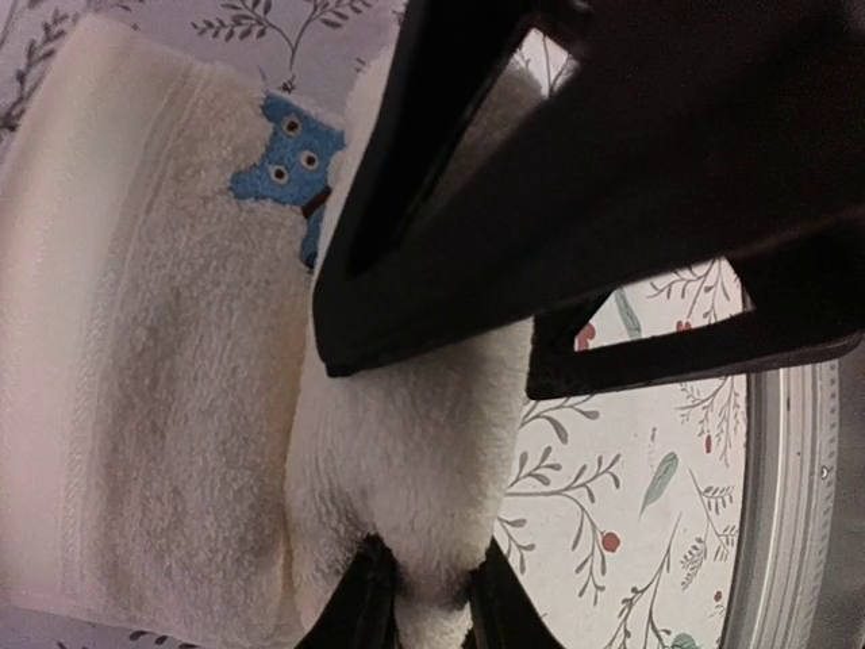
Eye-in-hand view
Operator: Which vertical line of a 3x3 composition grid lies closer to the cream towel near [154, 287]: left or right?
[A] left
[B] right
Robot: A
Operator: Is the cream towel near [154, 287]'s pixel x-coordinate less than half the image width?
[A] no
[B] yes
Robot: B
